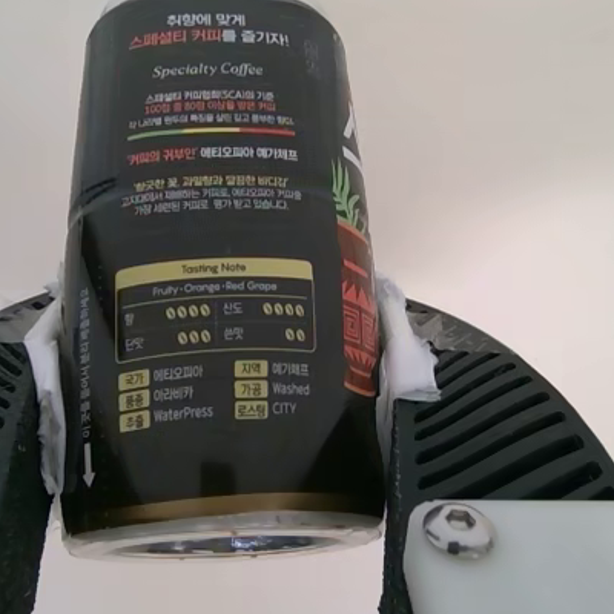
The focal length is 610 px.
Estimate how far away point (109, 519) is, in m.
0.089
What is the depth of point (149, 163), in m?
0.100
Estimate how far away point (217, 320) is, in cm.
9.3
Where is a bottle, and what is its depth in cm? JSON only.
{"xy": [221, 346], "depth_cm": 9.2}
